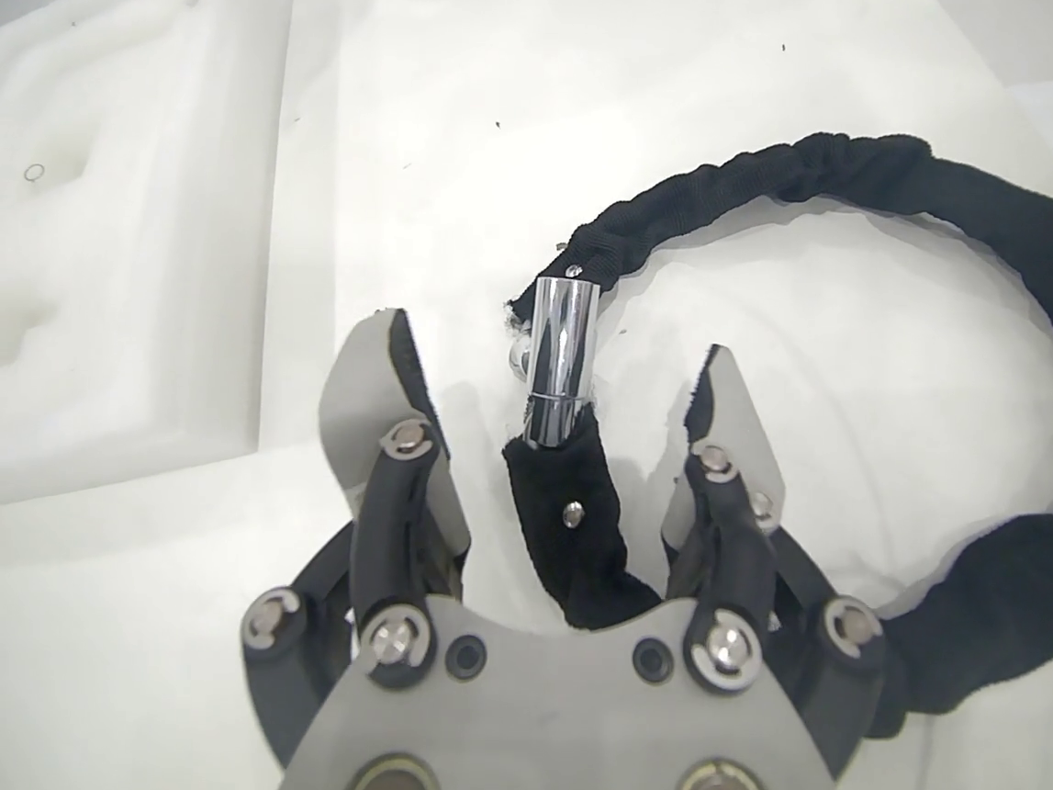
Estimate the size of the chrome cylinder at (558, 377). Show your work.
Real size ≈ 4.5 cm
Endpoints: (552, 447), (568, 277)
Apparent size = √((568 - 552)² + (447 - 277)²) = 171 px
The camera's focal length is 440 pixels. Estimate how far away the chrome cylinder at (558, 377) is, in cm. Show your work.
Depth = focal length · real size / apparent size = 440 · 4.5 / 171 = 11.6 cm
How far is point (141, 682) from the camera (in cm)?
13.4
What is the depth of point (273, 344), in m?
0.178
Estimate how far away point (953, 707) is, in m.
0.104
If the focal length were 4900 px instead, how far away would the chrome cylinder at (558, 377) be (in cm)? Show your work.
Depth = focal length · real size / apparent size = 4900 · 4.5 / 171 = 128.9 cm
